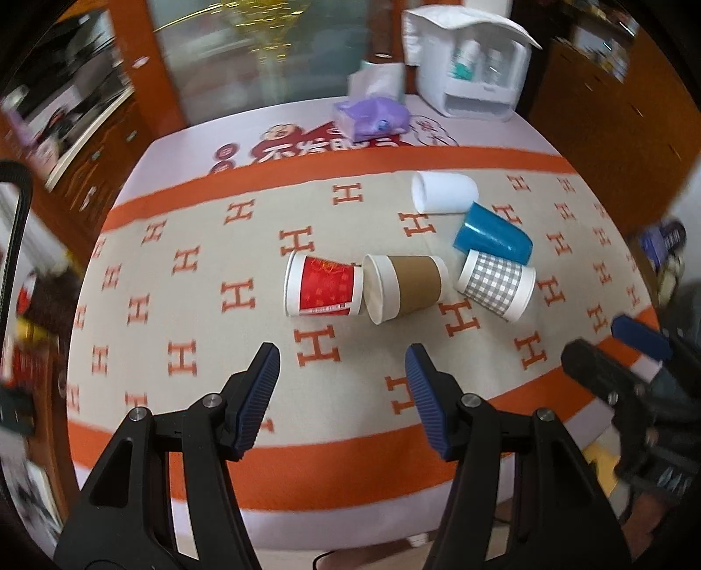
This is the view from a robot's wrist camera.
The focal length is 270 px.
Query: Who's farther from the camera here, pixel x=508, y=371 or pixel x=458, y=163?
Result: Pixel x=458, y=163
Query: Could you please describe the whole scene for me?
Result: Several cups lie on their sides on a table covered with a cream and orange patterned cloth. Dark gripper fingers reach in from the near edge, and a purple pack and a white container stand toward the back. Wooden cabinets and household clutter can be seen around the table.
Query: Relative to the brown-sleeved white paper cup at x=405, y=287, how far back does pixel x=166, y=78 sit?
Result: Approx. 0.182 m
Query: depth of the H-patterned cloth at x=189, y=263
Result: Approx. 0.360 m
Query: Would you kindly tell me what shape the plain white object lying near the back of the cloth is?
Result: It is roughly cylindrical.
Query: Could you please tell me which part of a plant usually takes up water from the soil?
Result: The roots
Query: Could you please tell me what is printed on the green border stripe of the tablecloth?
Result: The tablecloth's border stripe is actually orange, not green, and it looks plain.
